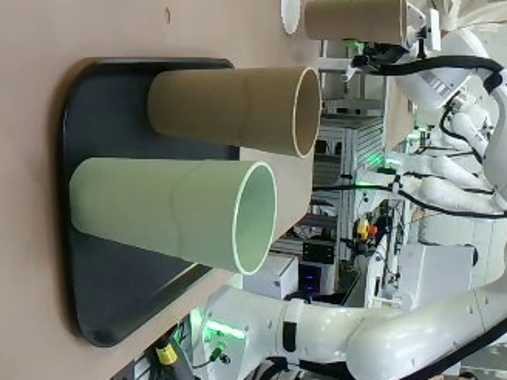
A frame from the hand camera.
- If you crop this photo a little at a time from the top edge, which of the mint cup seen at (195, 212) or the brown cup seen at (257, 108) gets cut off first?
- the brown cup
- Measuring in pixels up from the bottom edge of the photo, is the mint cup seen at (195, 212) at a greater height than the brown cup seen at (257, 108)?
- no
